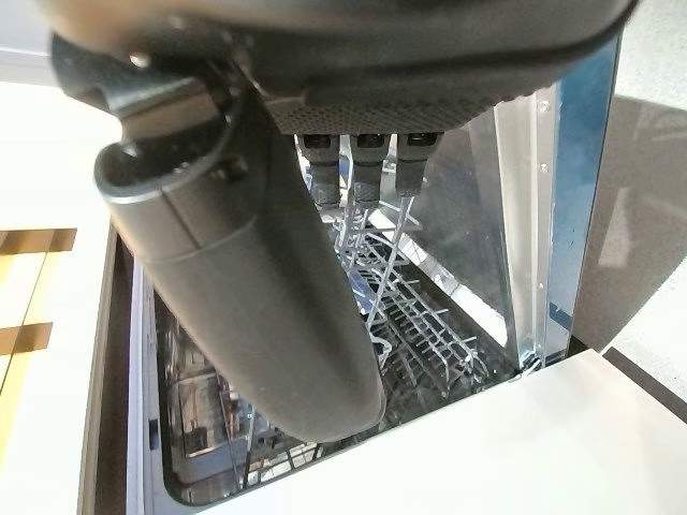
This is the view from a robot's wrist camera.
**Question:** Which is the more distant of the surface at (217, 332) and the surface at (321, 417)?
**Answer:** the surface at (321, 417)

**Question:** Estimate depth: the surface at (350, 81).
**Answer:** 6.5 centimeters

**Question:** As seen in the photo, which lies farther from the camera: the surface at (325, 250) or the surface at (634, 127)?
**Answer:** the surface at (634, 127)

**Question:** Which of the surface at (273, 33) or the surface at (671, 99) is the shorter distance from the camera?
**Answer:** the surface at (273, 33)

**Question:** How far does the surface at (217, 332) sit from the surface at (671, 99)?
**Answer:** 69.0 centimeters

**Question:** What's the spatial distance between the surface at (350, 81) and the surface at (273, 33)?
**Answer:** 1.8 centimeters

